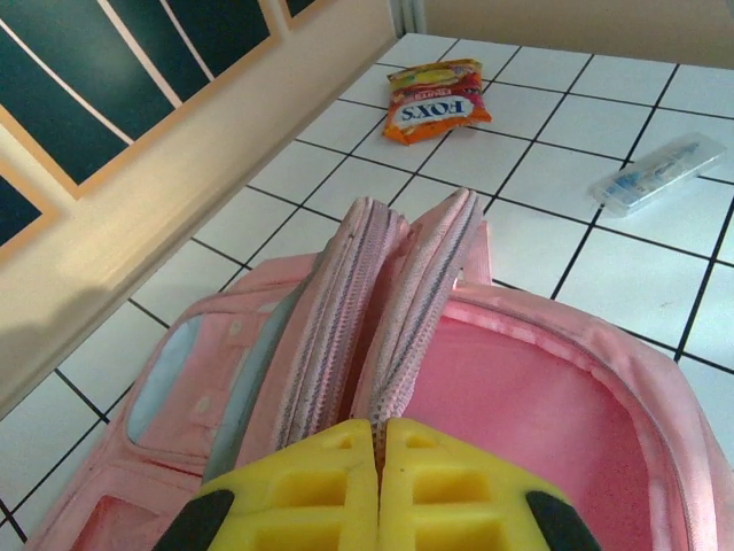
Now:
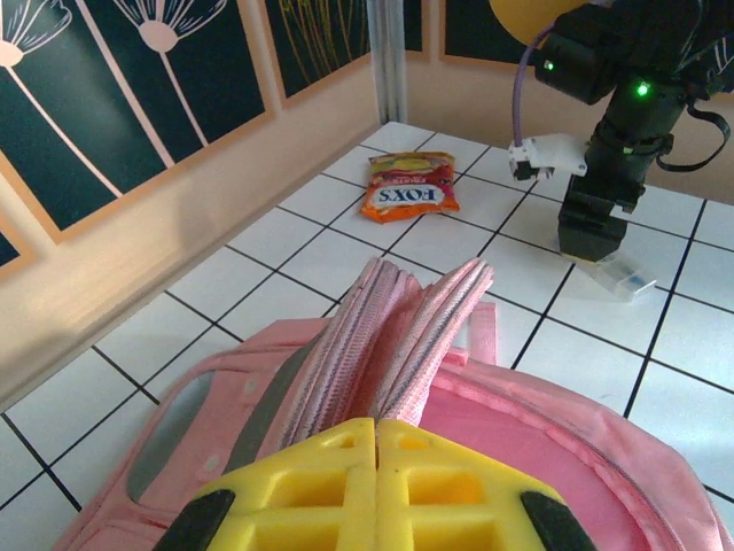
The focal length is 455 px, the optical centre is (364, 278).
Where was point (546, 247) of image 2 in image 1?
[589, 150]
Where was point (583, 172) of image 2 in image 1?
moved
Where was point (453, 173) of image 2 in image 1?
[481, 81]
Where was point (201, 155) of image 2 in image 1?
[208, 91]
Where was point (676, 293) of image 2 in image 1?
out of view
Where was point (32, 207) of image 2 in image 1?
[44, 162]
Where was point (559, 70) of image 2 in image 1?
moved
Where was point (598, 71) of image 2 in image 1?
moved
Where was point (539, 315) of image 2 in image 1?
[586, 224]
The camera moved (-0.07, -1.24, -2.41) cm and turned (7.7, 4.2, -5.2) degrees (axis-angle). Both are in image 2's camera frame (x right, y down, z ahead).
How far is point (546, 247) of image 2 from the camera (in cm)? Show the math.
In image 1: (589, 150)
Lens distortion: small
With the camera's turn undone = (589, 150) rotated by (-7.7, -4.2, 5.2) degrees = (551, 235)
Parallax in y = 235 − 247 = -12 px
Pixels from centre = 235 − 278 = -43 px
Depth = (focal length × move down − pixels from centre × move ahead) / parallax = (455 × (-1.24) − (-43) × (-2.41)) / (-12) = (-564.2 − 103.63) / (-12) = -667.83 / (-12) = 55.7 cm
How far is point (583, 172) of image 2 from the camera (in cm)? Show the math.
In image 1: it moved, so can't triangulate
Depth by eye ≈ 43.6 cm
